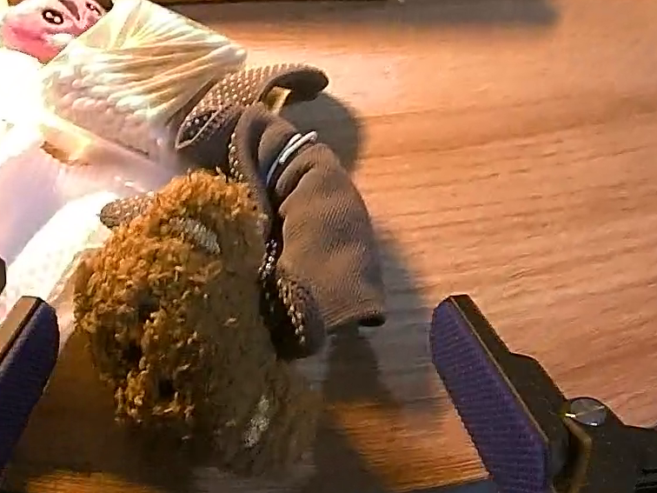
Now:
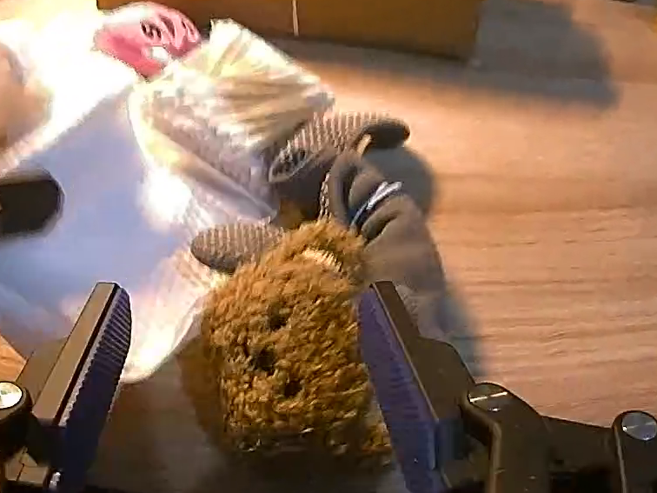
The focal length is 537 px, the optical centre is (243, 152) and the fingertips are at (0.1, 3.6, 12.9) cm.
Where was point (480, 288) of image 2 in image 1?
[422, 233]
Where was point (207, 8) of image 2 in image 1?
out of view
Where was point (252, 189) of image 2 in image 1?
[159, 159]
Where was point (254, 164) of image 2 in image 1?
[159, 134]
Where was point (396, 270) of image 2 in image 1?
[314, 226]
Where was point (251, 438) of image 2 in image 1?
[139, 435]
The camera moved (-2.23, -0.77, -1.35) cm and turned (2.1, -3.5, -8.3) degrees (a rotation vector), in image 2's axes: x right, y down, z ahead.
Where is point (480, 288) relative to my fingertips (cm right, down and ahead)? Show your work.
Same point in image 1: (422, 233)
Lens distortion: too large to triangulate
Estimated depth: about 18.0 cm
Right of the camera: about 8.8 cm
Down from the camera: about 5.0 cm
From the fingertips = (right, down, depth) - fingertips = (8.8, 5.0, 18.0) - (0.1, 3.6, 12.9) = (8.7, 1.4, 5.1) cm
Would closing now pinch that exact spot? no
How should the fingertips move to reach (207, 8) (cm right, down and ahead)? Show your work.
Same point in image 1: out of view, so can't triangulate
Estimated depth: about 33.7 cm
Right of the camera: about -2.3 cm
Down from the camera: about -9.3 cm
From the fingertips = (right, down, depth) - fingertips = (-2.3, -9.3, 33.7) - (0.1, 3.6, 12.9) = (-2.4, -12.9, 20.8) cm
Would closing now pinch that exact spot? no
